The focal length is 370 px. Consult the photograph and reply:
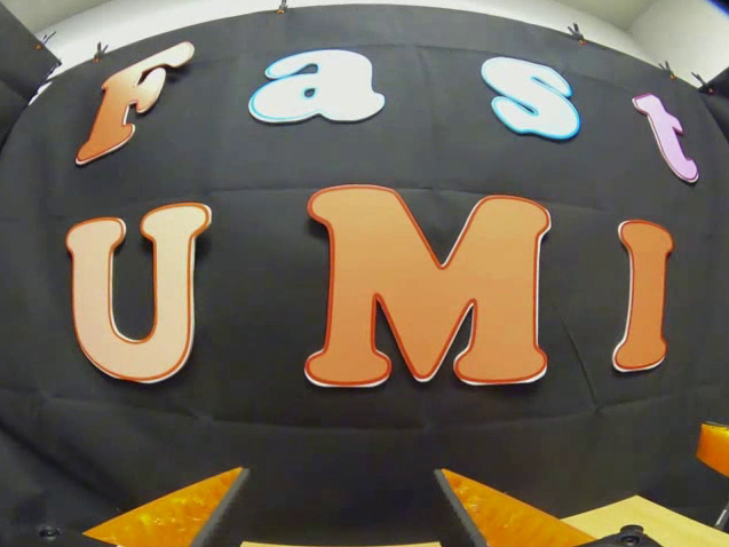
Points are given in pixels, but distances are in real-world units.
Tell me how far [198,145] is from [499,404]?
2.366 ft

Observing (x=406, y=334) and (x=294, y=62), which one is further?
(x=294, y=62)

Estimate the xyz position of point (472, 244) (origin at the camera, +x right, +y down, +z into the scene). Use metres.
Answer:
(0.162, -0.053, 0.535)

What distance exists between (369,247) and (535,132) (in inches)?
16.58

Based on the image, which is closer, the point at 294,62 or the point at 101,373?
the point at 101,373

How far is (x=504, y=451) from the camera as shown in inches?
20.64

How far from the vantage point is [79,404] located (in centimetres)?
48.5

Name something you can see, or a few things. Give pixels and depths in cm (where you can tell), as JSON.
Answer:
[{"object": "wooden table", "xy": [672, 533]}, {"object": "black cloth wall", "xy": [317, 431], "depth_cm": 51.1}]

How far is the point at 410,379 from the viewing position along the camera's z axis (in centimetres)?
51.8

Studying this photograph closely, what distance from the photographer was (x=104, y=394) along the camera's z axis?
500mm

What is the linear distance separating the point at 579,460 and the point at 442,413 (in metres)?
0.34

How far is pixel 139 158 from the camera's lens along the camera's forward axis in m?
0.57

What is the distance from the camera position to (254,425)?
50.8 cm

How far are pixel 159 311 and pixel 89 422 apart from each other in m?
0.30

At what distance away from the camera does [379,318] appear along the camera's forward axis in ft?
1.71

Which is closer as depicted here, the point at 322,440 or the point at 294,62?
the point at 322,440

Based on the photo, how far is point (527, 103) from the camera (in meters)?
0.61

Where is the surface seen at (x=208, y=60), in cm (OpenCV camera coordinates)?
(-31.8, -54.7, 61.9)
